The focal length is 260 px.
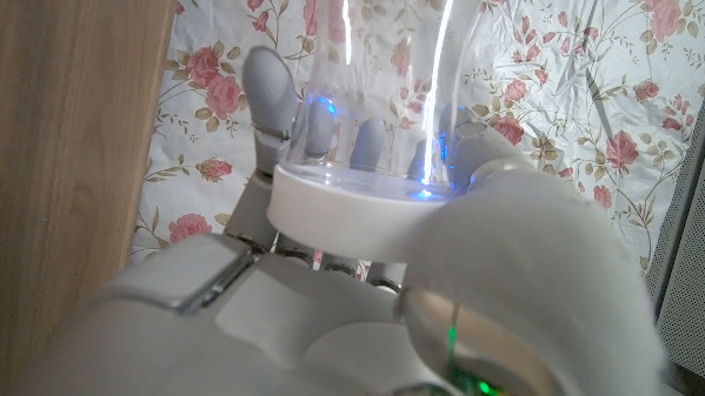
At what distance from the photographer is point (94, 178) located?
1.038 feet

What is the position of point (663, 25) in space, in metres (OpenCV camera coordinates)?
(0.517, -0.265, 0.424)

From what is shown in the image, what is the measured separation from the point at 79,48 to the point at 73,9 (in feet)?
0.099

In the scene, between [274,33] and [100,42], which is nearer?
[100,42]

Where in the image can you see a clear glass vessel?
[371,129]

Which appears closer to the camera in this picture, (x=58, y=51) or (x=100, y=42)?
(x=58, y=51)

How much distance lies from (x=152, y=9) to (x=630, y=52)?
71.8 cm

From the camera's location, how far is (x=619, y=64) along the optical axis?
0.428 meters

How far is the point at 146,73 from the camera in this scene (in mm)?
357

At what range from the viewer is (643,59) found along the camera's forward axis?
0.428 metres

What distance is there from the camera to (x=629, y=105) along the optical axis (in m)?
0.435

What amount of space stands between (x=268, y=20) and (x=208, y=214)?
0.291 m

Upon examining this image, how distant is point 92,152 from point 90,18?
0.125m

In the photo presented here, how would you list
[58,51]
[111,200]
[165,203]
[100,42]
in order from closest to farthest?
[58,51] < [100,42] < [111,200] < [165,203]

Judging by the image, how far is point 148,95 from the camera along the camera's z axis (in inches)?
14.56

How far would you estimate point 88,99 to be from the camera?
0.964 feet

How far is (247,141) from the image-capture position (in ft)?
1.412

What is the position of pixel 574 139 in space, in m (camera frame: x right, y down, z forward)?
(0.378, -0.092, 0.431)
